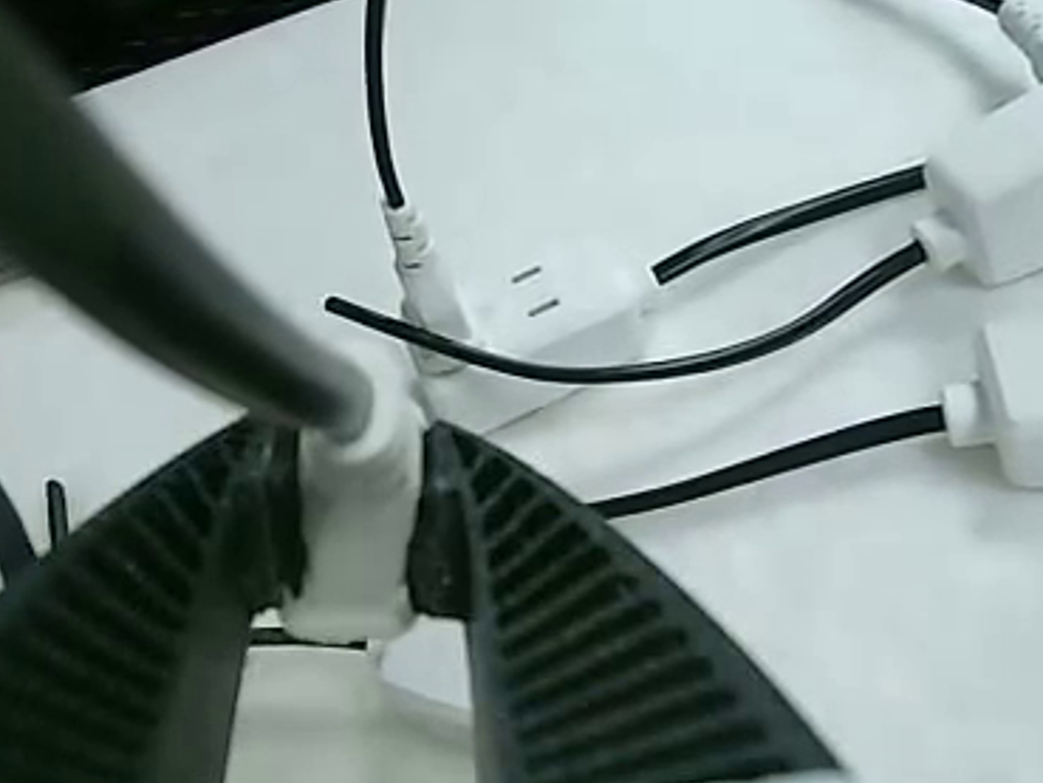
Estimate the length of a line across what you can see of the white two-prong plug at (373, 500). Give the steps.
Actual size: about 1.1 cm
Edge pixels: (302, 495), (417, 504)
Size in the image = sqrt((417 - 302)^2 + (504 - 495)^2) = 115 px
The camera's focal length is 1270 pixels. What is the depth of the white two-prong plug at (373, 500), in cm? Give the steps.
Depth = focal length * actual size / size in the image = 1270 * 1.1 / 115 = 12.1 cm
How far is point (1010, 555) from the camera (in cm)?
22.6
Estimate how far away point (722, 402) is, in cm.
27.1
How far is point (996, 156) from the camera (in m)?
0.253
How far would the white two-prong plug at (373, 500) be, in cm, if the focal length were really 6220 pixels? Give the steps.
Depth = focal length * actual size / size in the image = 6220 * 1.1 / 115 = 59.5 cm
